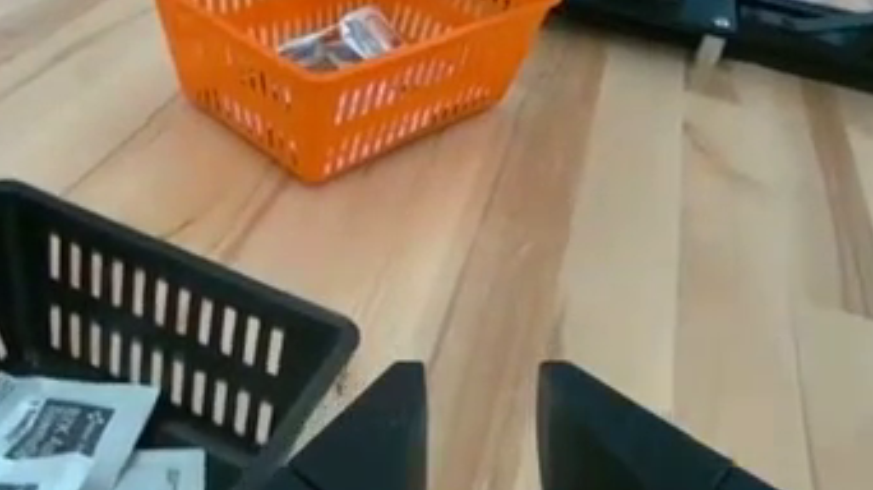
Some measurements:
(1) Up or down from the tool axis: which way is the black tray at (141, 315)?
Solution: down
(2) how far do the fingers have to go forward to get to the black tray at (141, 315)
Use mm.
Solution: 111 mm
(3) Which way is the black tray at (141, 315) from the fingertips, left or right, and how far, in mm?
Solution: left 84 mm
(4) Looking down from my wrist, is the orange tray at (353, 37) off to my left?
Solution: yes
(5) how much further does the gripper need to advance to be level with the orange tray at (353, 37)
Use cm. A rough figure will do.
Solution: 31 cm
